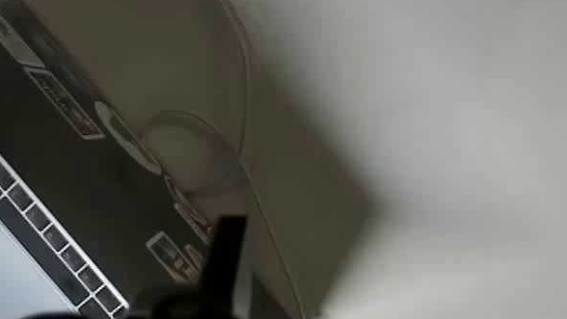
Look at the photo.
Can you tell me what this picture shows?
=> A blurry, tilted view of part of a laptop with stickers on it, next to a thin, looping cable on a pale surface with a dark shadow across it.
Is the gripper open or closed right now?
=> Can't tell; it isn't clearly visible
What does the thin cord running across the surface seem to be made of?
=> Probably plastic or rubber-coated wire
What's the as-the-crow-flies distance from the laptop located at (x=46, y=135) to the point at (x=234, y=275) in mm? A rough figure will do. Leave out the unit.
=> 233
What's the z-distance of the point at (x=235, y=6) from the camera in mm? A rough figure will do. Leave out the unit.
=> 459
camera to the point at (x=234, y=275) distance pls
Answer in mm. A rough figure will do. Leave out the unit.
=> 128
Could you work out the distance between the point at (x=175, y=37) and the point at (x=8, y=77) in mm? A rough figure will do. Leave out the unit.
=> 144
